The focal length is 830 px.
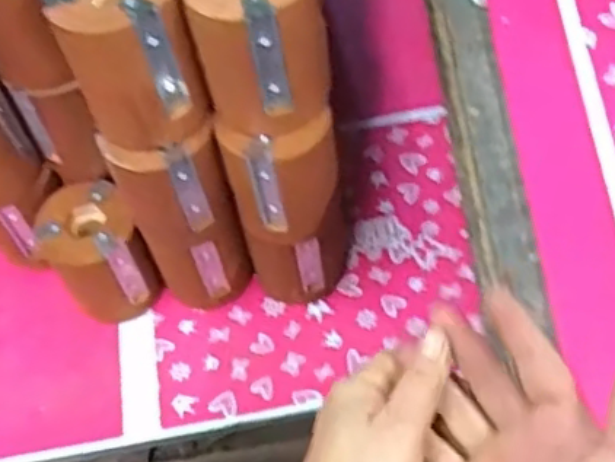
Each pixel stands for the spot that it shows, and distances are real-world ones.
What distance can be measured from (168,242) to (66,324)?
0.470 ft

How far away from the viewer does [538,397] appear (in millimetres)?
366

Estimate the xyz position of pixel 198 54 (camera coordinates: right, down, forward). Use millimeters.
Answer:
(-68, -110, 528)

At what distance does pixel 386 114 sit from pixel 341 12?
0.164 m

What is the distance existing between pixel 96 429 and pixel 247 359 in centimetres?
13.1

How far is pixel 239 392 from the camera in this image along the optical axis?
670 mm

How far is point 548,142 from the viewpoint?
49.6 cm

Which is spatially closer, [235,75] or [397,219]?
[235,75]

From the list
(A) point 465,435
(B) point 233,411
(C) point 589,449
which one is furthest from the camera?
(B) point 233,411

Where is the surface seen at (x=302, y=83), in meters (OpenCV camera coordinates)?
(-0.003, -0.093, 0.531)

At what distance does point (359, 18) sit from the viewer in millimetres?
913

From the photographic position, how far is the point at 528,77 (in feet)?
1.710

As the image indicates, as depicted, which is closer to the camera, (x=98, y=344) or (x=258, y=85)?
(x=258, y=85)

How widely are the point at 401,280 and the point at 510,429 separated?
13.46 inches

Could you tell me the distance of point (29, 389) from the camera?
69.6cm

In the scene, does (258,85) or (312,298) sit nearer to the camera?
(258,85)

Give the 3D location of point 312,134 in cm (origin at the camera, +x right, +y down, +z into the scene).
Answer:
(0.4, -6.4, 55.5)

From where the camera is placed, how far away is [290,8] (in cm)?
49.0

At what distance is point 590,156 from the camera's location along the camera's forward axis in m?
0.484

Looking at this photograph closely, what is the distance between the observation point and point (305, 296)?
688 millimetres

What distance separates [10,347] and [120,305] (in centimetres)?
10.7

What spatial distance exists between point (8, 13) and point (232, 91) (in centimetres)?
15.6

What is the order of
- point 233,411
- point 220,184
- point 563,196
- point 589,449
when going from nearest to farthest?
point 589,449 < point 563,196 < point 220,184 < point 233,411
